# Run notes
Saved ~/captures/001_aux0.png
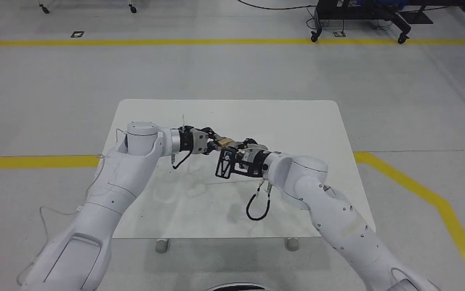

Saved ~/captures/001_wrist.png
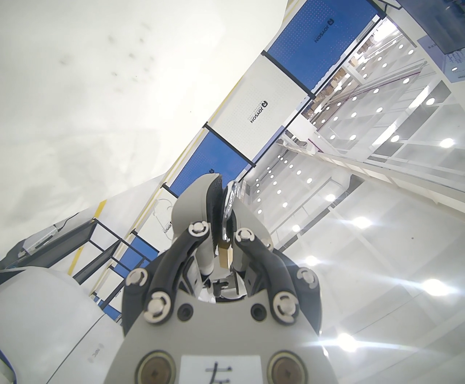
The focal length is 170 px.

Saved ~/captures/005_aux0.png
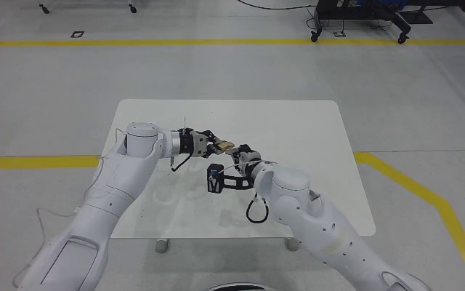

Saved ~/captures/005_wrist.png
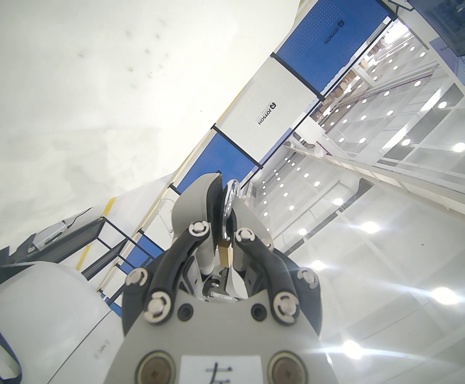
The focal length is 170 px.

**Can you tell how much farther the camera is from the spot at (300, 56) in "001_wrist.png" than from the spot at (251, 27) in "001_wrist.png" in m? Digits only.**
2.05

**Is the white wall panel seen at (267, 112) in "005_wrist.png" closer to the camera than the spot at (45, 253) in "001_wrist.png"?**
Nope

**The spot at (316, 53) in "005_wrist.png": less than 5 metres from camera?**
Yep

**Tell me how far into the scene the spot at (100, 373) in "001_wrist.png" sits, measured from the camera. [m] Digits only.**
0.32

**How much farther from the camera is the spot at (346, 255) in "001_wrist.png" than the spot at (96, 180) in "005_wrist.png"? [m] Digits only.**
6.40

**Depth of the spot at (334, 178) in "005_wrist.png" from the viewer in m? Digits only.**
9.08

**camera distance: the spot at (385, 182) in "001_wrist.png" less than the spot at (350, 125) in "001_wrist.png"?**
Yep

